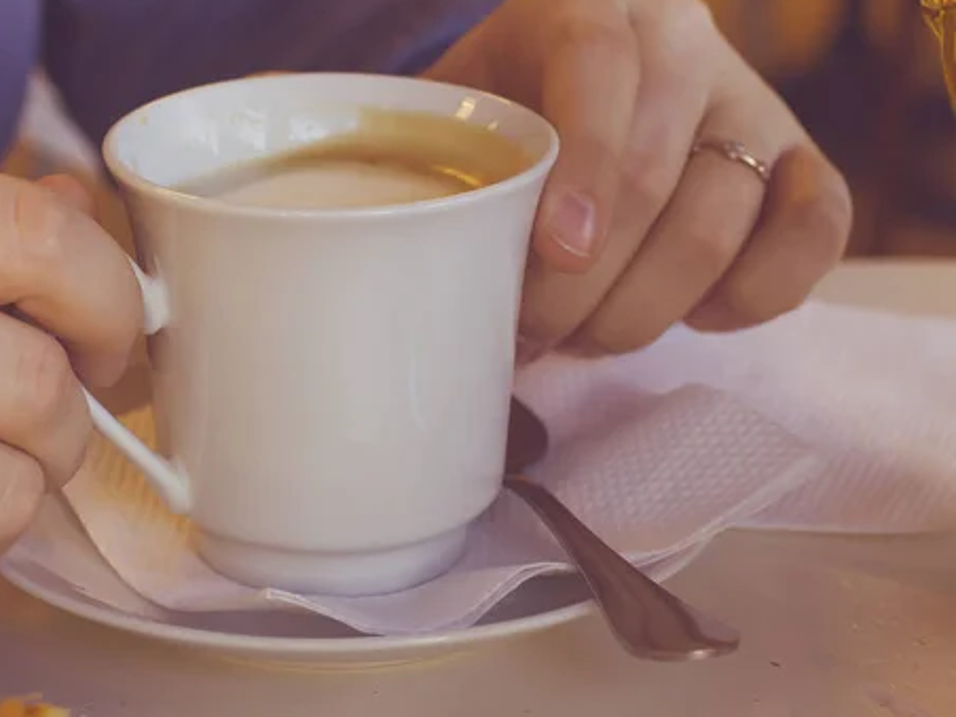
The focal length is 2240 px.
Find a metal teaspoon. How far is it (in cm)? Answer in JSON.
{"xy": [612, 572], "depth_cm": 41.0}
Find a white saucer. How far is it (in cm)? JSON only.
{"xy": [263, 633], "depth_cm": 41.7}
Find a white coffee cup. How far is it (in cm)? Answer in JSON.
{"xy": [322, 337], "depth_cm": 40.5}
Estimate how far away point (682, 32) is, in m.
0.51
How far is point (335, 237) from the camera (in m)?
0.39
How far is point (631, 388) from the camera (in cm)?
50.9
